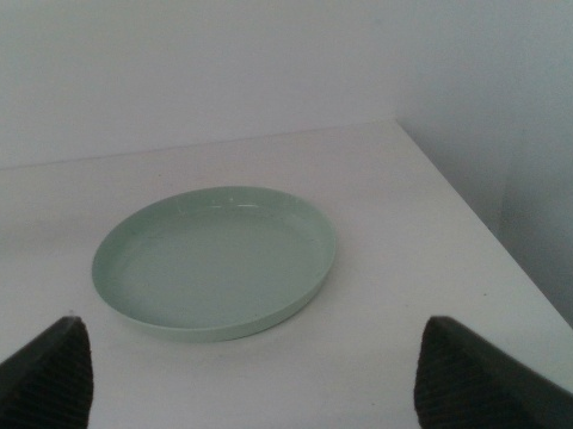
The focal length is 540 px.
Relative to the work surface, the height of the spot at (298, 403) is 0.0 cm.
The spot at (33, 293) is 0.0 cm above the work surface.
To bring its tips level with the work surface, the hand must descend 16.4 cm.
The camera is 25.2 cm above the work surface.
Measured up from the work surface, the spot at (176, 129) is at 1.9 cm.
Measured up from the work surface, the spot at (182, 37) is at 12.4 cm.
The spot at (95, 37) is 13.3 cm above the work surface.
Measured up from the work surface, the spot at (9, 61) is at 11.8 cm.
